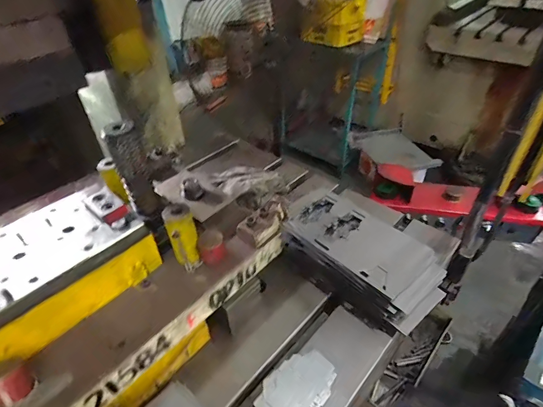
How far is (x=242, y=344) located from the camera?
0.584 meters

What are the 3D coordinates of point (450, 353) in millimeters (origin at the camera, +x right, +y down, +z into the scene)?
(830, 696, 1573)

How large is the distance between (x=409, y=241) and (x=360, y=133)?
2.330m

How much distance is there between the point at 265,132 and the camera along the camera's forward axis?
210.9cm

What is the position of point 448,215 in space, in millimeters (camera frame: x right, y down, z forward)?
(633, 43, 1214)

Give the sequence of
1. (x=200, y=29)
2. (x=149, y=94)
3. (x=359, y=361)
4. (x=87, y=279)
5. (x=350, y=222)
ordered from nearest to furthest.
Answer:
(x=87, y=279), (x=359, y=361), (x=350, y=222), (x=149, y=94), (x=200, y=29)

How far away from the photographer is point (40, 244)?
463mm

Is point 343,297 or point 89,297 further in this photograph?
point 343,297

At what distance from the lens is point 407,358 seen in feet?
2.657

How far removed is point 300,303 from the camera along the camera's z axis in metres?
0.629

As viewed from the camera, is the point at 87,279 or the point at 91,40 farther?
the point at 87,279

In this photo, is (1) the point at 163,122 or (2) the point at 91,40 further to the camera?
(1) the point at 163,122

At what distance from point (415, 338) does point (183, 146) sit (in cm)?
86.9

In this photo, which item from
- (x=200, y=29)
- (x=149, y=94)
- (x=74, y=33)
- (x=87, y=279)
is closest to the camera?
(x=74, y=33)

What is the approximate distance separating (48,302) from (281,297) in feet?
1.200

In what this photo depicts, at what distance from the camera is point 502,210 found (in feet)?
3.610

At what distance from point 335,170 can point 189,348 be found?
2.470m

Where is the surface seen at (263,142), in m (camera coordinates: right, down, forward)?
(-0.049, -0.388, 2.171)

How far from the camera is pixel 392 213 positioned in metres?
0.865

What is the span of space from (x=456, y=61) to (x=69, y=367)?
2733mm

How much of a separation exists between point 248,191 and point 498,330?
185.6 cm

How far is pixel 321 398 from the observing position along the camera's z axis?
1.608ft

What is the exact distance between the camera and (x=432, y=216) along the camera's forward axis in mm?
1229
